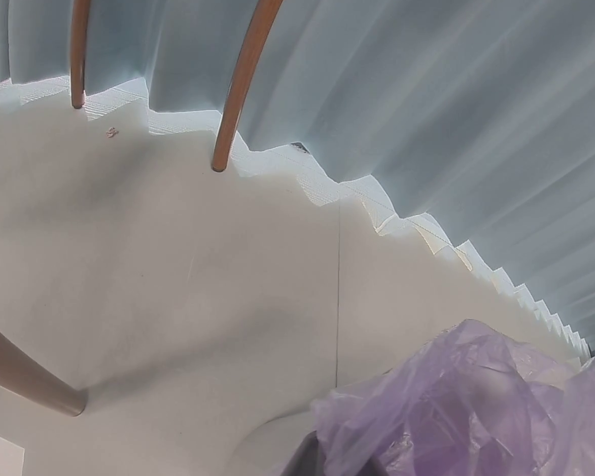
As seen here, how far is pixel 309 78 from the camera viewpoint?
0.428 m

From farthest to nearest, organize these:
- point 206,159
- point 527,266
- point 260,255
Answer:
point 527,266 → point 206,159 → point 260,255

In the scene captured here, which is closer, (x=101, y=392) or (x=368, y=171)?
(x=101, y=392)

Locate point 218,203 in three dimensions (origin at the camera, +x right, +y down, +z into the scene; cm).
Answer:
(-13.0, -5.9, 43.7)

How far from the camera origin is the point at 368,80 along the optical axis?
16.80 inches

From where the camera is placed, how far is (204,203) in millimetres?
424

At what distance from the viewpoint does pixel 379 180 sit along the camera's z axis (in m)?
0.629

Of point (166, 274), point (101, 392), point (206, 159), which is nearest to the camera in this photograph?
point (101, 392)

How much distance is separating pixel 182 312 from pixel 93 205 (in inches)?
8.42

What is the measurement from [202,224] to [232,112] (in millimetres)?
175

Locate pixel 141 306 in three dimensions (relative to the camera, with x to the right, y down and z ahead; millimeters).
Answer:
(-193, 76, 292)

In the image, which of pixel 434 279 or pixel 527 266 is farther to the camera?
pixel 527 266

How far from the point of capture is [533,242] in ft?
1.952

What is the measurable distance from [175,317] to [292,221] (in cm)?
26.2

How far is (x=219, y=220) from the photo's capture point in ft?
1.370

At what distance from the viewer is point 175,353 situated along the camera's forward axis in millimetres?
276

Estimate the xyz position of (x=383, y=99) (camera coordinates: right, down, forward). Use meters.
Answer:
(0.138, -0.240, 0.417)

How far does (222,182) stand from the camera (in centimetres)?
46.7

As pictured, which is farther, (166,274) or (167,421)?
(166,274)

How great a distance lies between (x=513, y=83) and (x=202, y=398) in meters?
0.694

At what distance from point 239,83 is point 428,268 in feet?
1.799

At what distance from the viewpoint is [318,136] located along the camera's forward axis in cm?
53.8

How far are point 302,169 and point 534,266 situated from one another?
82.5cm
